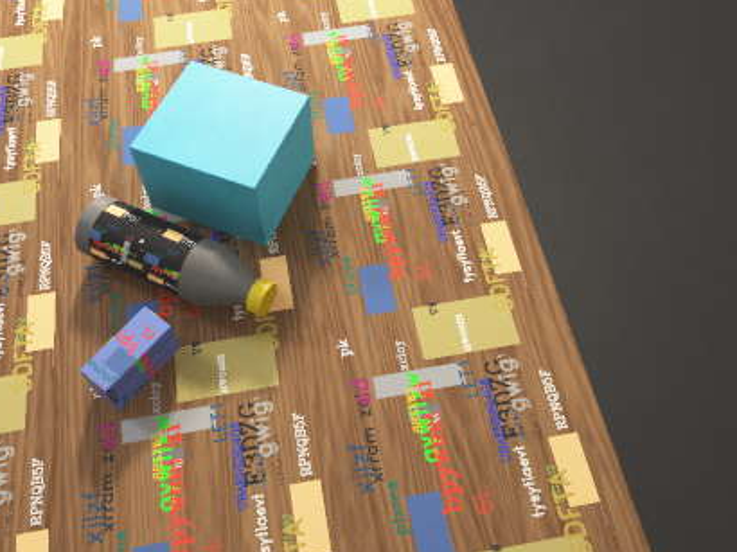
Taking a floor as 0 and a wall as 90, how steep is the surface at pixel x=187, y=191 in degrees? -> 90
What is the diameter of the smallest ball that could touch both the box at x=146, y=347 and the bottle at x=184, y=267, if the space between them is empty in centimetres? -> 2.6
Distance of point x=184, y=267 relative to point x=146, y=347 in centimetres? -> 7.3
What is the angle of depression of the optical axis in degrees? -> 60
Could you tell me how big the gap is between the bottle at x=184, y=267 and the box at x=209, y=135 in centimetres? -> 2.3
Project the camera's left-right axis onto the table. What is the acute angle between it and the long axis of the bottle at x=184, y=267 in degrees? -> 26
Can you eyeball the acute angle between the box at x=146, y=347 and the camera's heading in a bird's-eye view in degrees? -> 37
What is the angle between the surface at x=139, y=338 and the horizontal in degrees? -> 0
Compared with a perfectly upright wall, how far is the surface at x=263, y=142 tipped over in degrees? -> 90
